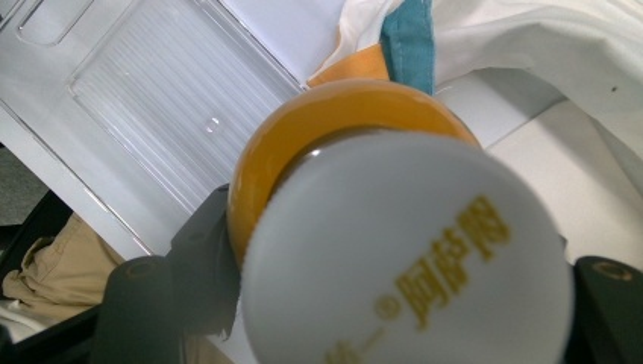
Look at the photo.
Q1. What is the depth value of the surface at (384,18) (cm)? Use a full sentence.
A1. The surface at (384,18) is at a depth of 20.2 cm.

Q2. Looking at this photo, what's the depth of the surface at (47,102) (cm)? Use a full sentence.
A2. From where the picture was taken, the surface at (47,102) is about 30.9 cm away.

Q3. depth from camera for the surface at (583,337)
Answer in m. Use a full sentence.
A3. Seen from the camera, the surface at (583,337) lies at a depth of 0.067 m.

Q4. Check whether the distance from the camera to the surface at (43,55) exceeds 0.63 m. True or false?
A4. False.

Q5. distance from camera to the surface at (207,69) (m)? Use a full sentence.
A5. In this image, the depth of the surface at (207,69) is roughly 0.291 m.

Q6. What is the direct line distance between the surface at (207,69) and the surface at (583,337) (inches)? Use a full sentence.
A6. The direct distance between the surface at (207,69) and the surface at (583,337) works out to 11.9 in.

